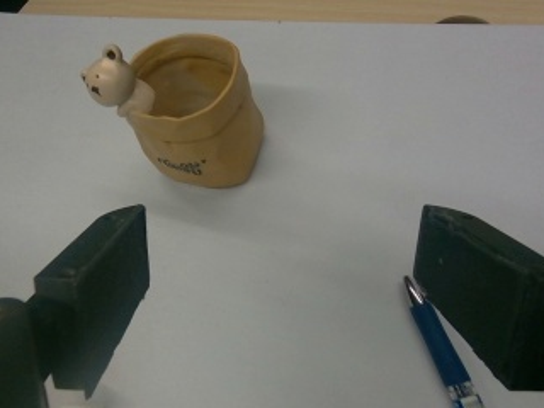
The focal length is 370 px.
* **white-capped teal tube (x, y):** Not in this picture
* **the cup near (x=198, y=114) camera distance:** 18.9cm
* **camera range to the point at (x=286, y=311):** 21.0cm
